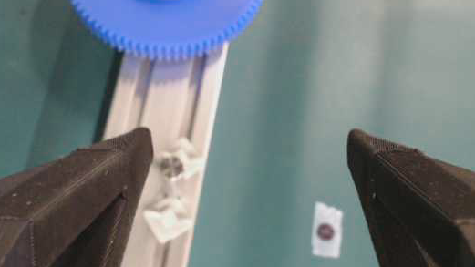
**Question:** The small white tag at (327, 227) width? I need it in millimeters. Roughly is fine. Format: JSON
**Answer:** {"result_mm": 17}

**Question:** How long do you think the small white tag at (327, 227) is? I need it in millimeters. Roughly is fine. Format: JSON
**Answer:** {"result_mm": 30}

**Question:** what is distance of the small white tag at (327, 227) to the camera
I need it in millimeters. Roughly is fine. Format: JSON
**Answer:** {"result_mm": 346}

